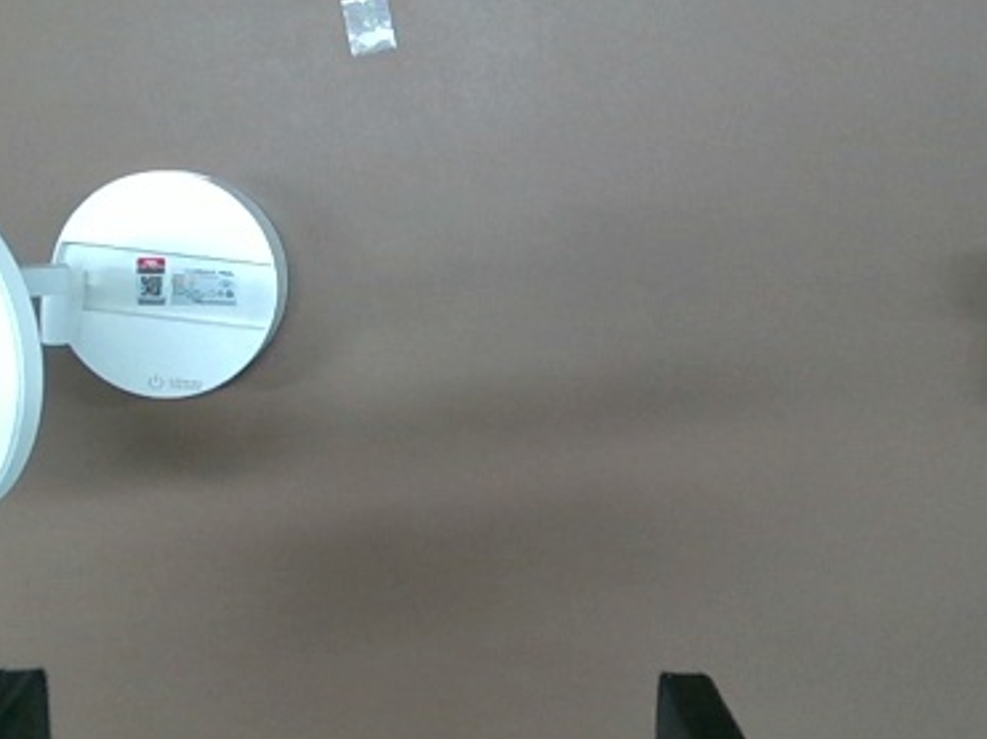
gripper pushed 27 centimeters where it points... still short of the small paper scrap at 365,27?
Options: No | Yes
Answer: Yes
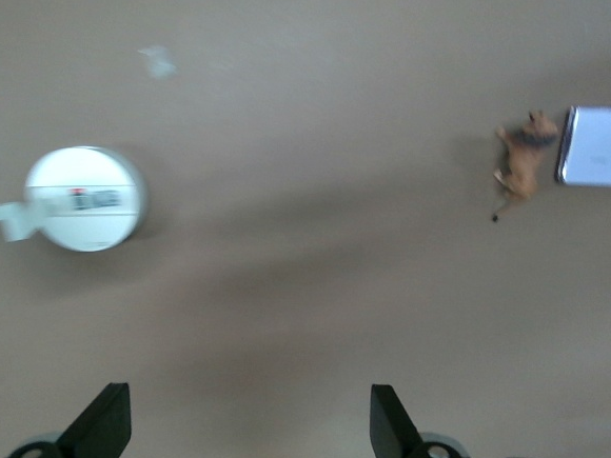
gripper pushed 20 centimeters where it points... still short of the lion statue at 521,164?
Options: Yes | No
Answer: Yes
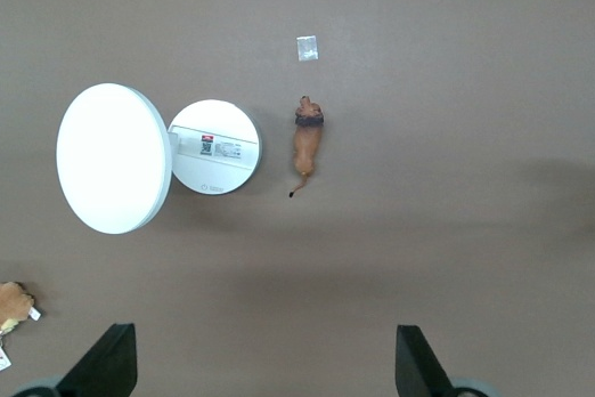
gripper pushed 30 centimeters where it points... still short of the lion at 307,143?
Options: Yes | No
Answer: Yes
